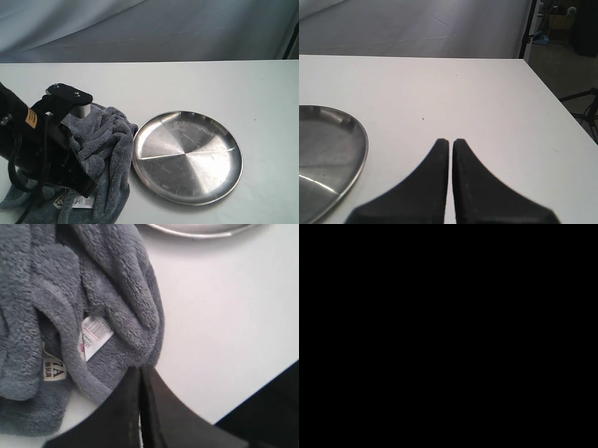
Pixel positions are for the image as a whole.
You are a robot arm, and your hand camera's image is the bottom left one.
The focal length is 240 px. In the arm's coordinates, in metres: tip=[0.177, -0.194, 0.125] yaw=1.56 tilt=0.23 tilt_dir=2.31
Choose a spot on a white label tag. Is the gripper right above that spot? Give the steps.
White label tag: at (93, 336)
Going straight down, the gripper lands at: (118, 336)
Gap right in the picture ≈ -0.024 m
Gap up in the picture ≈ 0.000 m
Picture right, in the arm's axes = (cos(yaw), sin(yaw)) = (cos(1.56), sin(1.56)) = (0.011, 1.000)
Picture up, in the arm's axes = (-sin(yaw), cos(yaw)) = (-1.000, 0.011)
Move = gap right × picture right + gap up × picture up = -0.024 × (0.011, 1.000) + 0.000 × (-1.000, 0.011) = (0.000, -0.024) m
Goal = tip + move = (0.177, -0.194) + (0.000, -0.024) = (0.177, -0.218) m
Distance to move = √(0.000² + (-0.024)²) = 0.024 m
Lined up (within 0.02 m)? 0.024 ≥ 0.02, so no
